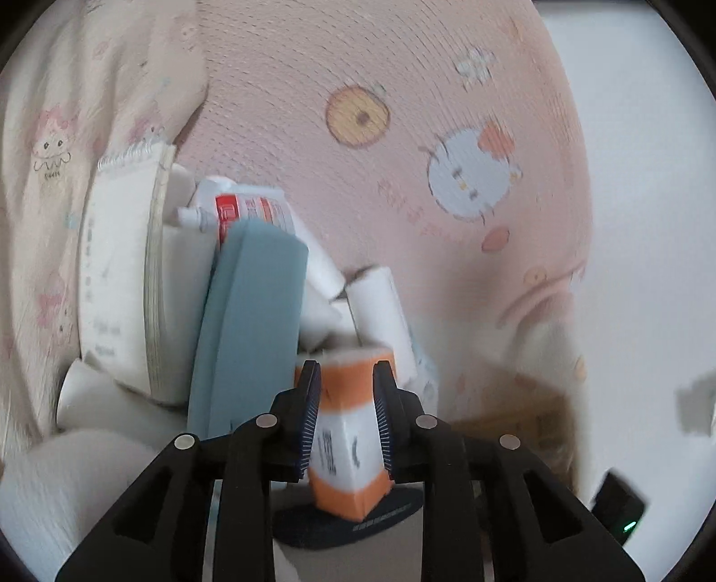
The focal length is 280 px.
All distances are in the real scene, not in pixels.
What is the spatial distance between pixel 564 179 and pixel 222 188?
1.678 feet

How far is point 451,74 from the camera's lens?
20.8 cm

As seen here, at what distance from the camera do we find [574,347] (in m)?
0.48

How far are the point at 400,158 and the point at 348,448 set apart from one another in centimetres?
27.4

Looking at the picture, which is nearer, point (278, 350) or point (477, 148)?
point (278, 350)

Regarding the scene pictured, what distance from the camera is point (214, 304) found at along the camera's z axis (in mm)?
128

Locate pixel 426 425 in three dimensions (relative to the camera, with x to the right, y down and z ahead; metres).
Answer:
(0.021, 0.040, 0.075)

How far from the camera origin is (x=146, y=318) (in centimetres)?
10.1

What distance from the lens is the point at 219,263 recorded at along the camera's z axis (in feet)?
0.46

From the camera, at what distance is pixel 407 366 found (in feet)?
0.76

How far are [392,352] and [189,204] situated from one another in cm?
19.2

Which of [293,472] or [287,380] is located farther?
[287,380]

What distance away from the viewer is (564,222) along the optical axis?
0.45m

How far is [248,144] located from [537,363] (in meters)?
0.67

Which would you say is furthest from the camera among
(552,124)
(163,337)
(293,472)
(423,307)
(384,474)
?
(423,307)

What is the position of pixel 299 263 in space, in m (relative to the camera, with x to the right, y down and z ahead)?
(-0.036, -0.017, 0.168)

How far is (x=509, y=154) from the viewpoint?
1.011 ft
